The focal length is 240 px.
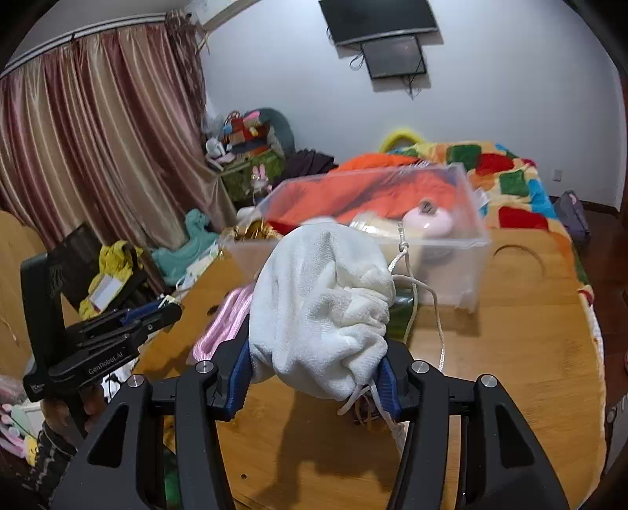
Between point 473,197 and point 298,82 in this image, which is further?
point 298,82

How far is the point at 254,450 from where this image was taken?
0.14 meters

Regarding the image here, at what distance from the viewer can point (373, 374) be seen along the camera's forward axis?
0.270ft

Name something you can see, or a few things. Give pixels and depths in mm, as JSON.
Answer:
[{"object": "white drawstring pouch", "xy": [322, 310], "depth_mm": 86}]

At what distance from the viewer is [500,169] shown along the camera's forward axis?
557 mm

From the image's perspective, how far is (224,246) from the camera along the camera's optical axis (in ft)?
0.83

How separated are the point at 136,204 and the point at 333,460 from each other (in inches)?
75.75

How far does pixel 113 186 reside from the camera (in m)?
1.21

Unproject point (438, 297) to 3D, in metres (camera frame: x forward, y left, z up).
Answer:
(0.193, -0.115, -0.033)

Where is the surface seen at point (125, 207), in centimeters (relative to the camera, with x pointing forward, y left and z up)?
(132.3, 130.2, 37.5)

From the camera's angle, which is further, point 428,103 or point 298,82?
point 298,82

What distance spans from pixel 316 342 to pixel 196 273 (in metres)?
0.88

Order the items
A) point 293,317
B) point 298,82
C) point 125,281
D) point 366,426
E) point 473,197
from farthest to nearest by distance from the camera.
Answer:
point 298,82, point 125,281, point 473,197, point 366,426, point 293,317

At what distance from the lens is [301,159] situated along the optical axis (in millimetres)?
1105

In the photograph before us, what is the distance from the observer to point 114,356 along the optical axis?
121mm

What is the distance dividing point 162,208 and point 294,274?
194.7 centimetres

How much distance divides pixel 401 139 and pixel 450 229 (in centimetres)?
163.0

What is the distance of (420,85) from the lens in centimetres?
119.6
